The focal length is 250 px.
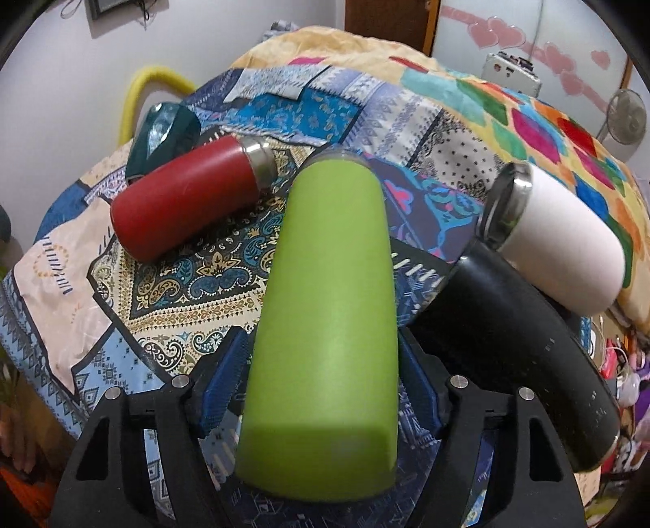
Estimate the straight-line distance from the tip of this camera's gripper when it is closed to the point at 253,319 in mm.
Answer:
44

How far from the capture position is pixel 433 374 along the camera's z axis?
7.5 centimetres

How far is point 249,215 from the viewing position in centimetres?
19.2

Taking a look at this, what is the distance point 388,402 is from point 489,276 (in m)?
0.069

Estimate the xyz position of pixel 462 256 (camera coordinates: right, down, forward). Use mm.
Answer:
(65, -6, 99)

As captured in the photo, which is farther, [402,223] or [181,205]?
[402,223]

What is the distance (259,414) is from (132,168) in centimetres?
22.9

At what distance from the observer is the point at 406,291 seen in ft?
0.513

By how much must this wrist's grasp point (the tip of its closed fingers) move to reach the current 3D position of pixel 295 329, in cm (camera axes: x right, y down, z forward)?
(-0.8, -1.6, -4.7)

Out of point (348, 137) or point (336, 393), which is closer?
point (336, 393)

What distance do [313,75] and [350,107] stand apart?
0.117m

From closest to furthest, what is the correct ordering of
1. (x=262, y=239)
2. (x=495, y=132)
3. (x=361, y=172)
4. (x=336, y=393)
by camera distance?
(x=336, y=393) < (x=361, y=172) < (x=262, y=239) < (x=495, y=132)

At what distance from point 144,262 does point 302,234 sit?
131mm

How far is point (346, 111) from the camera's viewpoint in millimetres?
354

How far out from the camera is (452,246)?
0.176 metres

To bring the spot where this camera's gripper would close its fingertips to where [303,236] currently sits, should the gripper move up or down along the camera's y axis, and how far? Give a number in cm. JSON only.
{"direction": "up", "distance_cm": 5.0}

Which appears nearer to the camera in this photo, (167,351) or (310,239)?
(310,239)

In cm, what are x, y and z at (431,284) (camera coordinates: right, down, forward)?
(7.7, 1.0, 15.9)

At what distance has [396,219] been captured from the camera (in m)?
0.189

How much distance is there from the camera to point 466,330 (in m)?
0.094

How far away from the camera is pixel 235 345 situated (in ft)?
0.318

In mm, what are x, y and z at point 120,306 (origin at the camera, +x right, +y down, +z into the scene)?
(-153, 28, 149)

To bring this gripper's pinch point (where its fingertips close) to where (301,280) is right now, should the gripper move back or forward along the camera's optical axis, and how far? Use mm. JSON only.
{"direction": "back", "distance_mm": 36}

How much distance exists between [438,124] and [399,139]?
79 millimetres

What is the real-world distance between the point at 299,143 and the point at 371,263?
19.7 centimetres

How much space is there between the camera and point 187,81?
2.902 feet

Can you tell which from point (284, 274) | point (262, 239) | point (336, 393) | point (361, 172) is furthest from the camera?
point (262, 239)
